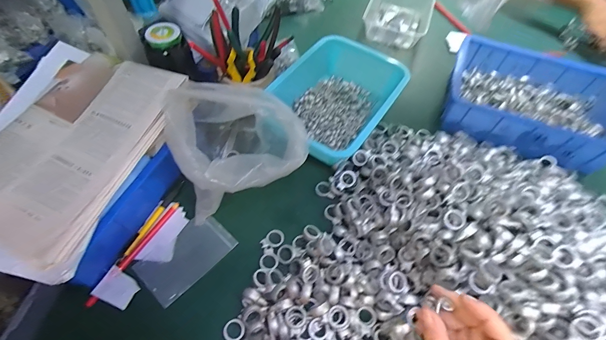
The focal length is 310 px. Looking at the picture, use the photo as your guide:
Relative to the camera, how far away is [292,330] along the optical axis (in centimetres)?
37.7

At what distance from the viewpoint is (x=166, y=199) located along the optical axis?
497mm

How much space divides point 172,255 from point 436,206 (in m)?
0.387

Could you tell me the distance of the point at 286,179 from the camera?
0.513 metres

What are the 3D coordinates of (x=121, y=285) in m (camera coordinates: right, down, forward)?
(-0.247, 0.157, 0.419)

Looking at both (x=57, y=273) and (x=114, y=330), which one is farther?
(x=114, y=330)

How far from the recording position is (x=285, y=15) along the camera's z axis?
2.587ft

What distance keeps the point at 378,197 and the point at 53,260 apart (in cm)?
41.9

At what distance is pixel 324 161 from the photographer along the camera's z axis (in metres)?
0.515

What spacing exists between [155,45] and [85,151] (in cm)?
18.6

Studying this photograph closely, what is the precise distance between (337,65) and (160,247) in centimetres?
48.0

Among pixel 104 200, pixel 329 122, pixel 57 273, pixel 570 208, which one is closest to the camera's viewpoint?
pixel 57 273

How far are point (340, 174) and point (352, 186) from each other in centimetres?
2.8

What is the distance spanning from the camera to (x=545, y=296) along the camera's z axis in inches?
13.77

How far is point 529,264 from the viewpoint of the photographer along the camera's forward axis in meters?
0.366

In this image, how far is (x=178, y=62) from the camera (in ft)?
1.560

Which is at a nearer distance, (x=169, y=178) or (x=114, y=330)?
(x=114, y=330)

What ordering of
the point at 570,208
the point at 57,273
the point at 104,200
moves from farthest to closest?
1. the point at 570,208
2. the point at 104,200
3. the point at 57,273

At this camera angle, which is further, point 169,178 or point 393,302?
point 169,178

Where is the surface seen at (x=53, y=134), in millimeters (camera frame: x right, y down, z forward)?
(-360, -51, 445)

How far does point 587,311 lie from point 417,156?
0.886 feet

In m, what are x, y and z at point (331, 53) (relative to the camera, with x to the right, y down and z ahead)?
(0.059, -0.238, 0.631)

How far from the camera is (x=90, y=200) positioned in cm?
37.5
